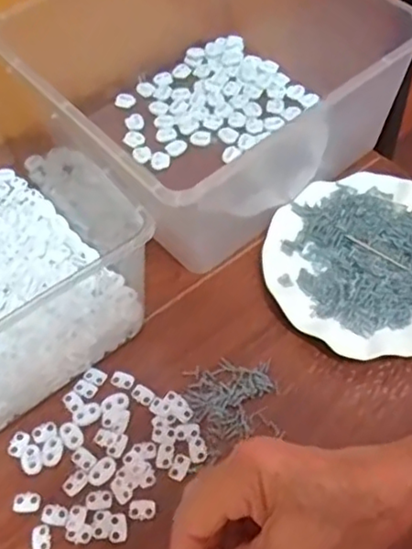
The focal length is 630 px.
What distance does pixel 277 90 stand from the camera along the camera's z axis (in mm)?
704

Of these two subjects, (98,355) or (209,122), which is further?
(209,122)

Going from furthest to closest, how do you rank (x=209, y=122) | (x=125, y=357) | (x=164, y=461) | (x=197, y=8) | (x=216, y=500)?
1. (x=197, y=8)
2. (x=209, y=122)
3. (x=125, y=357)
4. (x=164, y=461)
5. (x=216, y=500)

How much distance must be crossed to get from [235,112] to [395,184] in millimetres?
199

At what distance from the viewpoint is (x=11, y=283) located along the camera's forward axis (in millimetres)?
561

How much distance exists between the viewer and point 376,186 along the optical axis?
59.3cm

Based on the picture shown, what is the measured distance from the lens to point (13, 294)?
21.75 inches

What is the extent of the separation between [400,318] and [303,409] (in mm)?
112

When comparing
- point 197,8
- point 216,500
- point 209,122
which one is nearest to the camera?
point 216,500

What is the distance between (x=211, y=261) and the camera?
1.897 feet

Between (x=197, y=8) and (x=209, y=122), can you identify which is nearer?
(x=209, y=122)

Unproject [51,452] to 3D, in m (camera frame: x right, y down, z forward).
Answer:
(-0.118, 0.136, 0.497)

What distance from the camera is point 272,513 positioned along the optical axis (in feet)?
0.963

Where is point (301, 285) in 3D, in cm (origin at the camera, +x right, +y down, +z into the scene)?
(8.4, 0.9, 55.3)

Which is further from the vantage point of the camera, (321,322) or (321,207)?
(321,207)

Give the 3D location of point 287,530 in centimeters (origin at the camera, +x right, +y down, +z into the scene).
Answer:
(3.7, 11.5, 29.0)

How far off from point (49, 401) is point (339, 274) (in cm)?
26.5

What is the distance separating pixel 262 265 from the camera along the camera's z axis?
0.560 m

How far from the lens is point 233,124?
682 mm

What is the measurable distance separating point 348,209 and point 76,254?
0.826ft

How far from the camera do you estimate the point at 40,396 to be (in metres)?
0.516

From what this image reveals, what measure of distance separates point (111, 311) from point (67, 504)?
0.148 m

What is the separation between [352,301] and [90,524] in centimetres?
26.9
